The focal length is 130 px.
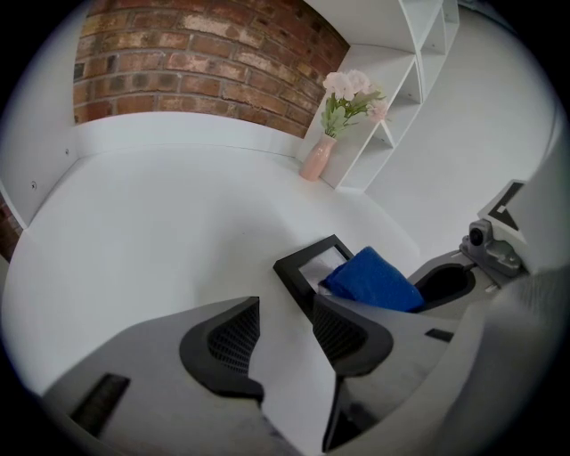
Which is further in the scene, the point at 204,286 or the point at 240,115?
the point at 240,115

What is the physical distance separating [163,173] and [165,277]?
182mm

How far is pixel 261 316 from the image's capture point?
94 mm

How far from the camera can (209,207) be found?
155mm

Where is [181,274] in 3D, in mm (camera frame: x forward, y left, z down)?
(91, 84, 38)

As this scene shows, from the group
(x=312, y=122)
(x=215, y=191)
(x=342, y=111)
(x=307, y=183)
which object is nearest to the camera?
(x=215, y=191)

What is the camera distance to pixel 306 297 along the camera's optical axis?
0.107 meters

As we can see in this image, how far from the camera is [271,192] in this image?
0.769 feet

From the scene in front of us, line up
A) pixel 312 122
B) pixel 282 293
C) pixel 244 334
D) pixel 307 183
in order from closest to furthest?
pixel 244 334 → pixel 282 293 → pixel 307 183 → pixel 312 122

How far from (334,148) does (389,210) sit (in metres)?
0.394

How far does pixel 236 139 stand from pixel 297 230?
342 mm

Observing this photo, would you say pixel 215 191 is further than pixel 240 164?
No

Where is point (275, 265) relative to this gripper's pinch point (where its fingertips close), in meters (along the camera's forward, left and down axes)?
(0.015, 0.016, -0.017)

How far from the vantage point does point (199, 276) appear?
0.318 feet

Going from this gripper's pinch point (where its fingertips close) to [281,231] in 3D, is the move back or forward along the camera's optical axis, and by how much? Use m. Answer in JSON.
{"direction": "forward", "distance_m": 0.064}

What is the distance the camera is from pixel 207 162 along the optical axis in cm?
23.4

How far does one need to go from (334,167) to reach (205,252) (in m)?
0.425

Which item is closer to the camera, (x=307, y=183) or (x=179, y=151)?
(x=179, y=151)

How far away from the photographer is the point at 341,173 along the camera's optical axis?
0.385m

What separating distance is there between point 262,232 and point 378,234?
1.001ft

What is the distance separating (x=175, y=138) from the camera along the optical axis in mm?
241

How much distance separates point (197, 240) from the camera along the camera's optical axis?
0.118 metres

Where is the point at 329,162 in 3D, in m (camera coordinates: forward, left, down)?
(0.405, -0.146, -0.215)

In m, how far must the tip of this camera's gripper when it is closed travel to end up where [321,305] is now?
0.033

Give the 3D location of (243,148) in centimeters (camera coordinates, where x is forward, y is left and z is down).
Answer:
(36.8, 12.5, -24.4)

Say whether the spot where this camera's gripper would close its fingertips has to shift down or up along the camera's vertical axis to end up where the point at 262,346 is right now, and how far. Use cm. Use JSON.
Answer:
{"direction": "down", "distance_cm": 3.2}

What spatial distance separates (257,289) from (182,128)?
0.398 m
